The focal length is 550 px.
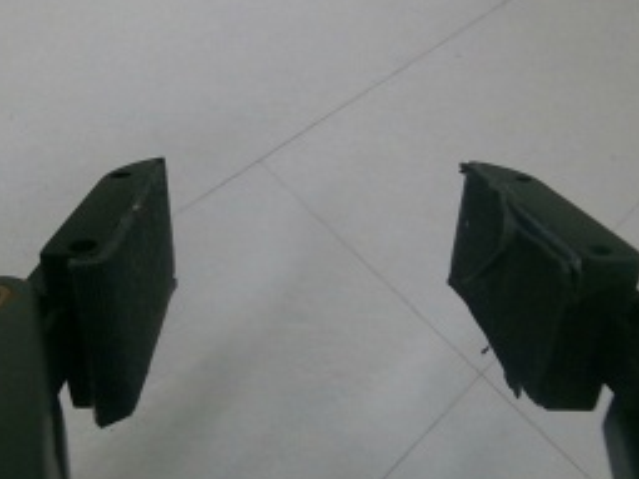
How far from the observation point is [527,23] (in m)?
0.231

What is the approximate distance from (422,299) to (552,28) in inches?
5.65

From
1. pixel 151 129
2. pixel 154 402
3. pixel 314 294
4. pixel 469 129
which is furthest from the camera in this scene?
pixel 469 129

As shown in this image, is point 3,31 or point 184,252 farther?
point 3,31

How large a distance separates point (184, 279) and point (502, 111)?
12.9cm

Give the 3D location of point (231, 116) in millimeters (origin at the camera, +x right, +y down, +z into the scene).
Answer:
(-30, -41, 182)

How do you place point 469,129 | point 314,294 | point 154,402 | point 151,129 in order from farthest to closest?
point 469,129, point 151,129, point 314,294, point 154,402

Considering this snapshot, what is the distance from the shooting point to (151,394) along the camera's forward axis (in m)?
0.130

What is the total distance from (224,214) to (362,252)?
0.139ft

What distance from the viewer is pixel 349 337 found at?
0.147 meters

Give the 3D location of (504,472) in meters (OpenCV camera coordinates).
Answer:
(0.045, 0.057, 0.135)

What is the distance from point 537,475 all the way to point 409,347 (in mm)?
43

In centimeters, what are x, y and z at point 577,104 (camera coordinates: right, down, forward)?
(9.5, -5.0, 21.0)

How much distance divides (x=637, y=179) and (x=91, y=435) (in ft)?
0.621

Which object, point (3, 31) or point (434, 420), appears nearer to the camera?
point (434, 420)

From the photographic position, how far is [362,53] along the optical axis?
208 mm

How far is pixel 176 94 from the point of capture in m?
0.184

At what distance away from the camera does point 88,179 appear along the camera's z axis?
0.161 m

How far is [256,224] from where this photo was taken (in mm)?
162

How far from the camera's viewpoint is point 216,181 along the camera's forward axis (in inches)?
6.60

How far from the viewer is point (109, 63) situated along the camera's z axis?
187 millimetres

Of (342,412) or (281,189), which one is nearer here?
(342,412)

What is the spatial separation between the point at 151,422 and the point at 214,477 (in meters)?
0.020
